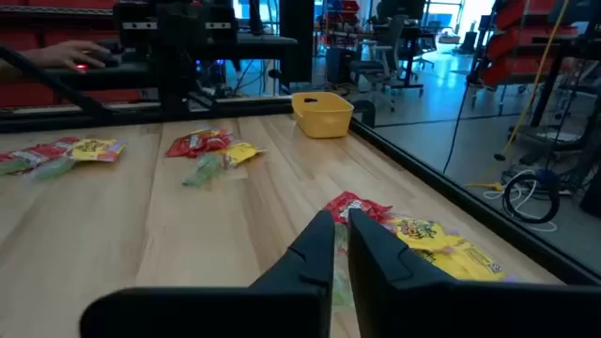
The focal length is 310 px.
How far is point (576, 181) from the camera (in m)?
2.20
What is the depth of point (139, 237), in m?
0.33
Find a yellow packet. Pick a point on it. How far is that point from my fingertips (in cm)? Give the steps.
Where the fingertips would meet: at (333, 222), depth ≈ 10.9 cm
Yellow packet: at (92, 149), depth ≈ 48.7 cm
Forward = object depth − fingertip depth = 48.7 − 10.9 = 37.8 cm
Right of the fingertips ≈ -35.1 cm
Down from the fingertips ≈ -5.2 cm
Distance = √(forward² + right² + down²) = √(37.8² + (-35.1)² + (-5.2)²) = 51.8 cm
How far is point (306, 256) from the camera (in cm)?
7.0
